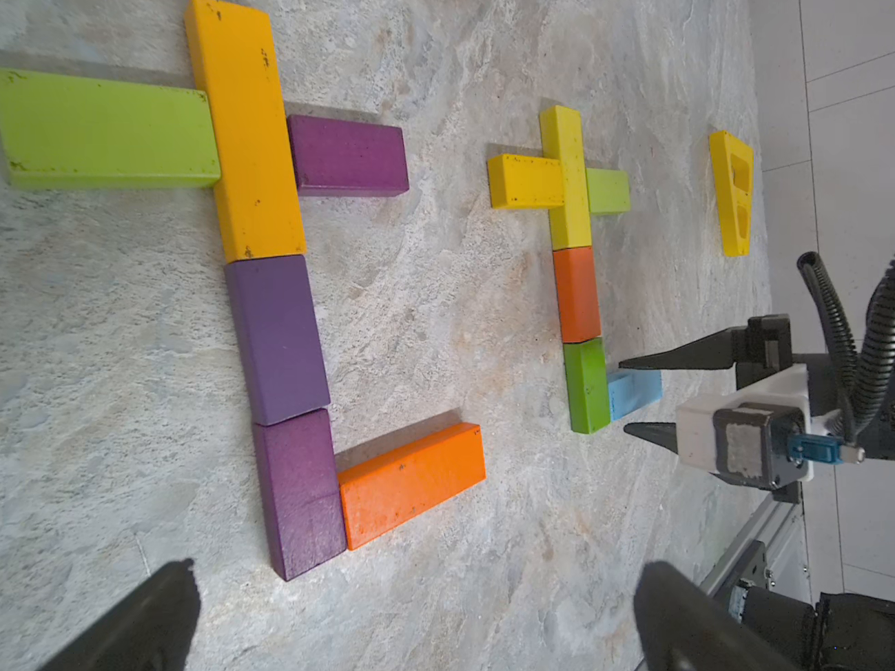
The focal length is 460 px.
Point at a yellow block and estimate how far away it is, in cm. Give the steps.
Location: (250, 132)
Endpoints: (214, 131), (285, 119)
Span in pixels = √((285 - 214)² + (131 - 119)²) = 72 px
Physical span ≈ 2.7 cm
Depth = focal length × physical span / span in pixels = 460 × 2.7 / 72 = 17.2 cm
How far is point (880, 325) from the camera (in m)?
0.191
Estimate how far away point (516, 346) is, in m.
0.291
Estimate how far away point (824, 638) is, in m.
0.422
